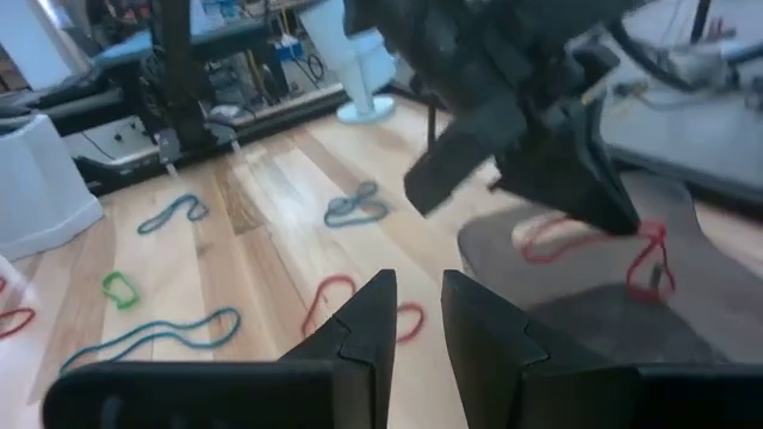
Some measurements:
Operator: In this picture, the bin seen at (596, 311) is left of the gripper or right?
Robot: Right.
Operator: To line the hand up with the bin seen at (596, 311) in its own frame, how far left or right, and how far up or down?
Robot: 13.2 centimeters right, then 9.5 centimeters down.
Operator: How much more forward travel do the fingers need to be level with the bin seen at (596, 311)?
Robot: Approx. 12.4 centimeters.
